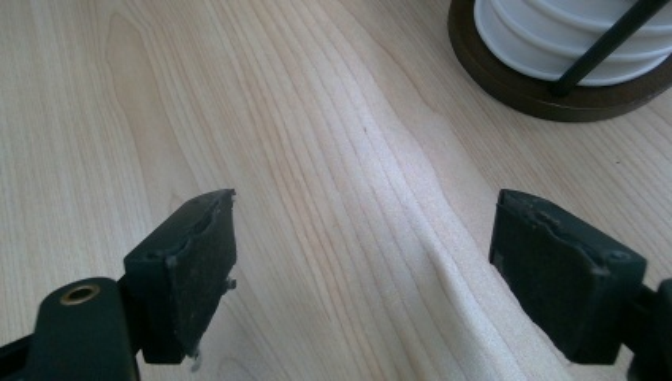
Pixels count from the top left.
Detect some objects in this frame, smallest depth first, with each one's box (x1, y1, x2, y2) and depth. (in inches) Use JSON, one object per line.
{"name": "white ribbed cup", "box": [474, 0, 672, 86], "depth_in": 5.3}
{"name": "dark brown wooden stand", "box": [449, 0, 672, 122], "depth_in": 5.9}

